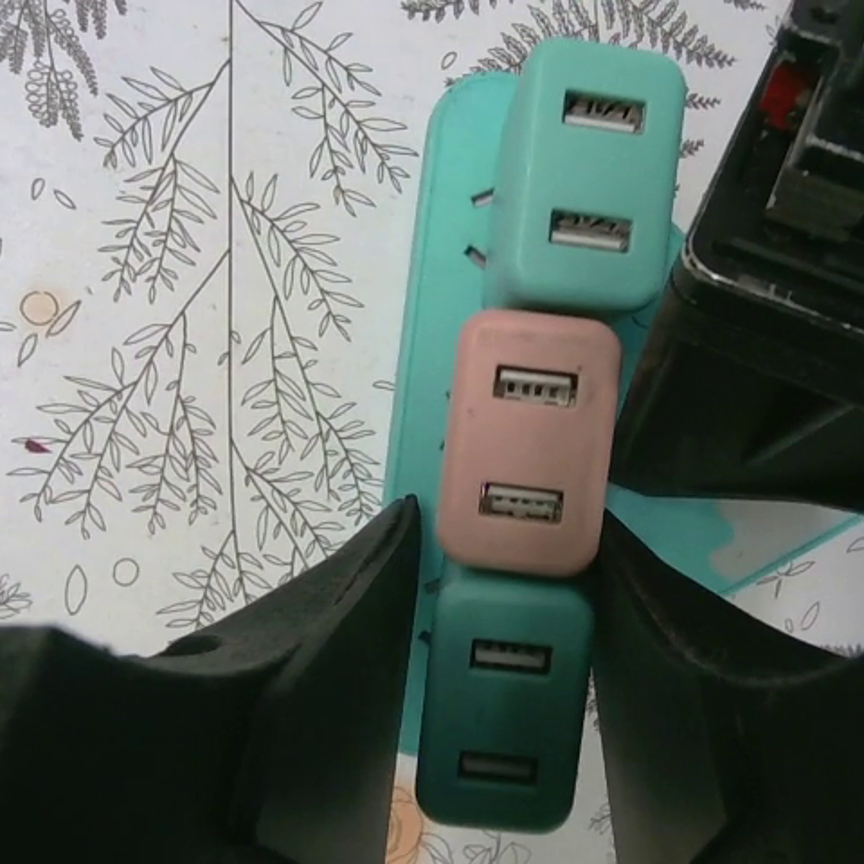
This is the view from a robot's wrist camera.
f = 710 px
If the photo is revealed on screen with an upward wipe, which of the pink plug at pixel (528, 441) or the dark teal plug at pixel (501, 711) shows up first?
the dark teal plug
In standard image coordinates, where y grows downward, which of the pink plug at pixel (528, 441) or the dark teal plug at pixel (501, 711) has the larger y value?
the dark teal plug
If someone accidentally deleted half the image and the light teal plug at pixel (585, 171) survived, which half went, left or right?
left
